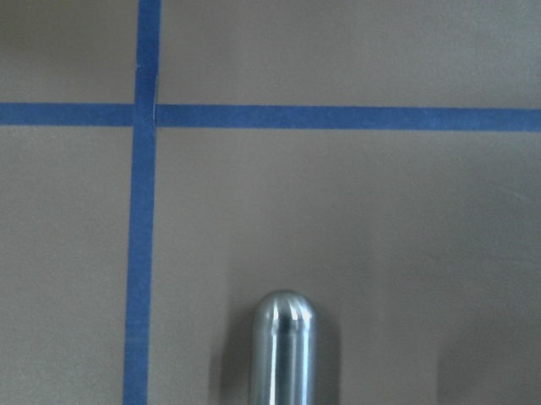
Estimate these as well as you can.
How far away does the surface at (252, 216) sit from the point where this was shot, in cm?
16.3 cm.
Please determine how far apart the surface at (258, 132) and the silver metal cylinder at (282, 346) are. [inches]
3.4 in.
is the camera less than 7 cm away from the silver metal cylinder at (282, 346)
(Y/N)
N.
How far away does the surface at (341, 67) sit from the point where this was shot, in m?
0.166 m.
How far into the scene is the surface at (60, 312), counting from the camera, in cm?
16.1 cm.
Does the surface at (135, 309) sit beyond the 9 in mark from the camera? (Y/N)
N.
